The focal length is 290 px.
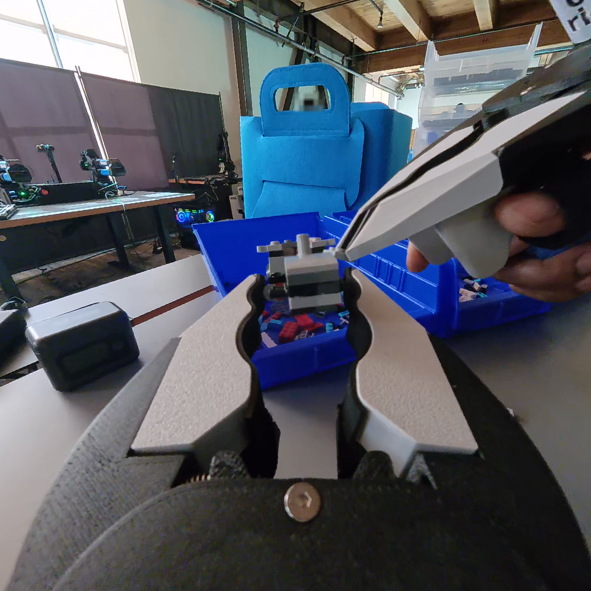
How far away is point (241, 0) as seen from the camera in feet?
14.145

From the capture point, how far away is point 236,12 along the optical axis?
433.7cm

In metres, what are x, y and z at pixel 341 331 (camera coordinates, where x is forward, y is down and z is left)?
(0.264, 0.035, -0.043)

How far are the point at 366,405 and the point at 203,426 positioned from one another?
3.9 cm

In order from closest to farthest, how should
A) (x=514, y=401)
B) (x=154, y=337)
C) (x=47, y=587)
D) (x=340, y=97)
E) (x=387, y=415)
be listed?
(x=47, y=587), (x=387, y=415), (x=514, y=401), (x=154, y=337), (x=340, y=97)

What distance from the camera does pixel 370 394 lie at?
72 mm

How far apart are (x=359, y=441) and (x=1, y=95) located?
154.69 inches

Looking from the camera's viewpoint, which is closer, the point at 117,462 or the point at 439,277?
the point at 117,462

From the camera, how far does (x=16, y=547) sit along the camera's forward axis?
0.539 ft

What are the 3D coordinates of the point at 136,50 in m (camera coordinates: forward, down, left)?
(3.520, -2.801, 1.824)

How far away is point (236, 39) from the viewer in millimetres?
4509

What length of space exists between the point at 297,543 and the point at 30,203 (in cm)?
252.8

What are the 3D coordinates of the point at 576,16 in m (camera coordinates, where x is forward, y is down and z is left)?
(0.142, -0.133, -0.135)

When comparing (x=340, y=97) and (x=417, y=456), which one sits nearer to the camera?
(x=417, y=456)

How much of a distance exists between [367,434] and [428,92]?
182.2cm

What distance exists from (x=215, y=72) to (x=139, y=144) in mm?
1792

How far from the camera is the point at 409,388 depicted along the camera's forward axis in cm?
7.4

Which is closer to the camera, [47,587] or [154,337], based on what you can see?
[47,587]

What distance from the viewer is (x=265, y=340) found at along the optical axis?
326 mm

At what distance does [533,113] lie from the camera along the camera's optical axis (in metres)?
0.116

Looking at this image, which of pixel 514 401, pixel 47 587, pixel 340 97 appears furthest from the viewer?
pixel 340 97

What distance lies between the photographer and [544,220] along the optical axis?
0.113 metres

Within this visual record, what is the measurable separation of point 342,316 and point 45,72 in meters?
3.988
